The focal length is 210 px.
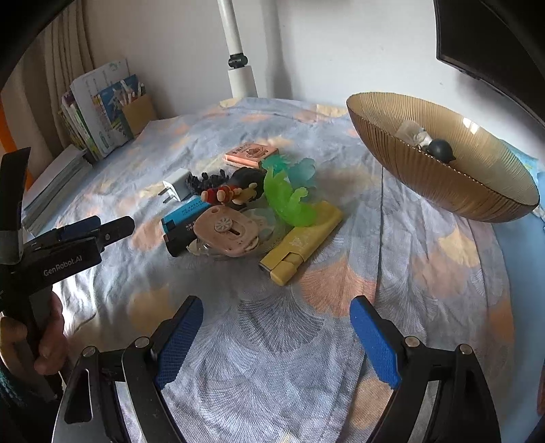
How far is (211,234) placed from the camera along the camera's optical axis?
0.148 meters

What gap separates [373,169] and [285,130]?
16.0cm

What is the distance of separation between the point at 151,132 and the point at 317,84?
0.422 meters

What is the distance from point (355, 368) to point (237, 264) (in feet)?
0.357

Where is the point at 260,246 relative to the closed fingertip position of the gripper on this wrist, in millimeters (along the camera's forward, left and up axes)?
(17, 11, 33)

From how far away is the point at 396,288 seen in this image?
4.93 inches

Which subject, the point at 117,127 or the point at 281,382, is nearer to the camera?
the point at 281,382

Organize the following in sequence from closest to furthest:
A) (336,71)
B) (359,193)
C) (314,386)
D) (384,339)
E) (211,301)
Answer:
(384,339)
(314,386)
(211,301)
(359,193)
(336,71)

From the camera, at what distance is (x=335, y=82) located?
1.001 feet

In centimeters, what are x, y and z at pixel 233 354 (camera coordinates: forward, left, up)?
(11.4, 2.5, -6.9)

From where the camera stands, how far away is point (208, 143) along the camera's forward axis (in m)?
0.292

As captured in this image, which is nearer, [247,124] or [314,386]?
[314,386]

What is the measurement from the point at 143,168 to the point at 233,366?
1.146 feet

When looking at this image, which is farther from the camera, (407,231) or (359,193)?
(359,193)

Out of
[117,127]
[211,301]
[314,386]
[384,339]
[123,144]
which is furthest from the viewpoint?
[123,144]

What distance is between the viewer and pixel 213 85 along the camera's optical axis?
1.267ft

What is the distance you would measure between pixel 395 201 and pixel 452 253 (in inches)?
2.94

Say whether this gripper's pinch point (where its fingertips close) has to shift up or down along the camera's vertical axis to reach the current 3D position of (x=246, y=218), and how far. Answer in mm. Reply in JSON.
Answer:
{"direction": "up", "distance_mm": 53}

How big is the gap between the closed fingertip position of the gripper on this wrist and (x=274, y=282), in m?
0.016

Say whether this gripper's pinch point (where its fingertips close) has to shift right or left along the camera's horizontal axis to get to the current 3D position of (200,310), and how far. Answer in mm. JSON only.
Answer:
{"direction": "left", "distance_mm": 42}

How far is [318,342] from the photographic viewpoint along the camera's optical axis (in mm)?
113

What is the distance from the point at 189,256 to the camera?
0.167 meters

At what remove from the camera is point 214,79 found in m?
0.373

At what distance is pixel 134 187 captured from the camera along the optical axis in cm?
26.6

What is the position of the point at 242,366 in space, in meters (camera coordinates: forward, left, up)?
(0.109, 0.019, -0.075)

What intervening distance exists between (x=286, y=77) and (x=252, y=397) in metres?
0.484

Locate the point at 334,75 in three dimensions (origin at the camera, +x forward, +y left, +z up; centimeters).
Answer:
(29.3, -11.4, 31.4)
